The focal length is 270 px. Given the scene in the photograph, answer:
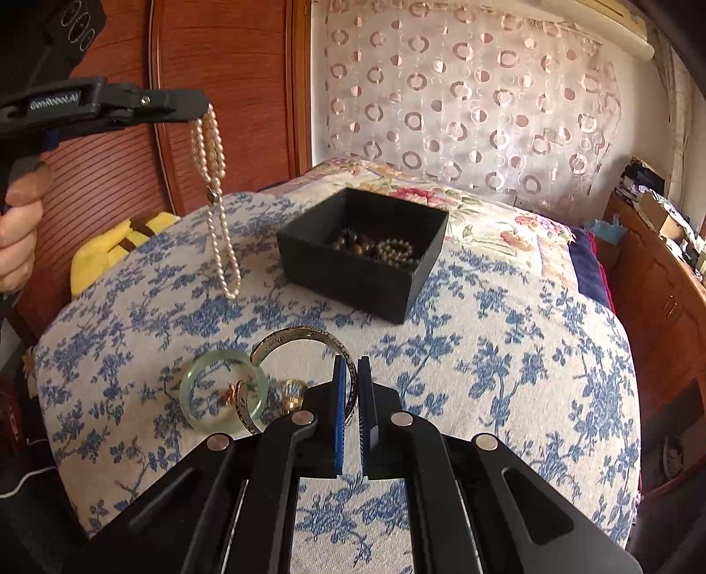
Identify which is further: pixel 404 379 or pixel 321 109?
pixel 321 109

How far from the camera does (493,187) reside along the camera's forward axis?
1706 mm

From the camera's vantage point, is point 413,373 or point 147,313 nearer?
point 413,373

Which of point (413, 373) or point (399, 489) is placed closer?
point (399, 489)

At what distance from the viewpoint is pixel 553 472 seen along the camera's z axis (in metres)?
0.122

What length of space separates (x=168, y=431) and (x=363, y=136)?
2.259 metres

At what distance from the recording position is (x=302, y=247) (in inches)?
8.82

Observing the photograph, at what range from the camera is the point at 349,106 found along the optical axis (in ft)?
5.841

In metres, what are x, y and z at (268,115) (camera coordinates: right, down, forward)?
(-0.381, -0.833, 0.997)

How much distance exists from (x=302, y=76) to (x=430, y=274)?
7.368ft

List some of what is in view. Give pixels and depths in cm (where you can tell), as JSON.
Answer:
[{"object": "bedspread", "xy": [508, 353], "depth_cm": 20.2}, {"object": "engraved cuff bangle", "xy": [309, 336]}, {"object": "black box", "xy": [362, 274], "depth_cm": 20.9}, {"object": "jade bangle", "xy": [223, 395]}, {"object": "pearl necklace", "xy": [216, 199]}]

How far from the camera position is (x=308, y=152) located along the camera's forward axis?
2.148 meters

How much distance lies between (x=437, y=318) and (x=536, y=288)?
147 millimetres

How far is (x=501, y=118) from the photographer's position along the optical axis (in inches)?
53.35

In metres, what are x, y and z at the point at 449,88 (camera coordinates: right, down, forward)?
(0.682, -1.455, 1.379)

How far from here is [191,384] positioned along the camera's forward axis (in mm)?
178

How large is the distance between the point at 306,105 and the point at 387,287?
2.307m

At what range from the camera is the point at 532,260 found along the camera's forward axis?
0.805 meters
